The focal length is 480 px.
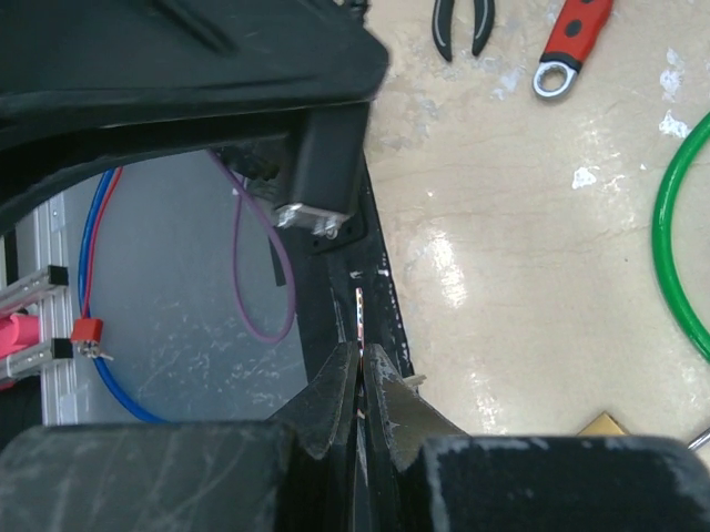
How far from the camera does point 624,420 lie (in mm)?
338

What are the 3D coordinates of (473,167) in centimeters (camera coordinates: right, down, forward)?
(10.4, -8.6, 42.1)

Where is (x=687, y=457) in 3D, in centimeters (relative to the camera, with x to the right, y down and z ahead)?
(2.3, 1.3, 3.2)

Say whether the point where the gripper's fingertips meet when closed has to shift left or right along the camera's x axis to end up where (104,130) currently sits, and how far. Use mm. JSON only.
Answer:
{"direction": "left", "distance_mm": 71}

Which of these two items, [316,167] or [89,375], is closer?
[316,167]

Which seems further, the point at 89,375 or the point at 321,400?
the point at 89,375

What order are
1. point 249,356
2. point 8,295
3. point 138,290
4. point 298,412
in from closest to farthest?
point 298,412 < point 249,356 < point 138,290 < point 8,295

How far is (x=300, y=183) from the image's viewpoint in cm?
11.3

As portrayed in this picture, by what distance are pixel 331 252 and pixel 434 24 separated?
0.234 metres

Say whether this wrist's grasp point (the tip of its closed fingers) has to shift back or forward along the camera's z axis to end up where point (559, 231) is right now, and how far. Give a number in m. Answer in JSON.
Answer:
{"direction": "forward", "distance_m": 0.229}

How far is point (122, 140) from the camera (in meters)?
0.135

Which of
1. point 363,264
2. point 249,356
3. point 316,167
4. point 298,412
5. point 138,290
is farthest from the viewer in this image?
point 138,290

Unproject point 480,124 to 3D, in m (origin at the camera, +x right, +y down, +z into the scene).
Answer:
(0.111, -0.124, 0.421)

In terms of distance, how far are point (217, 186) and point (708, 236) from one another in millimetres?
481

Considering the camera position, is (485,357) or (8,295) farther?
(8,295)

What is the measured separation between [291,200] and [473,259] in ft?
1.046

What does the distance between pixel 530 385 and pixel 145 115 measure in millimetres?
352

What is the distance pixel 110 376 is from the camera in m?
0.630

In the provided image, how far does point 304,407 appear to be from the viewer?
0.294ft

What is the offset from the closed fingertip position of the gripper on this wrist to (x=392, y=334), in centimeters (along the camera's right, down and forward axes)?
(3.2, 3.4, 29.1)

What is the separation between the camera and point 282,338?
1.630ft

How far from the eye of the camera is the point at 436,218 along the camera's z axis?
17.04 inches

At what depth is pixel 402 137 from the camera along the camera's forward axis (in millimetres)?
461

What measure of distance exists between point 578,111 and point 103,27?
372mm

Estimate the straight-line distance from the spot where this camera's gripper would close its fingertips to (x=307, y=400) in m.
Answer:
0.057

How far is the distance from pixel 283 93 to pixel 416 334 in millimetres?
347

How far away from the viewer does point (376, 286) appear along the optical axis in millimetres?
453
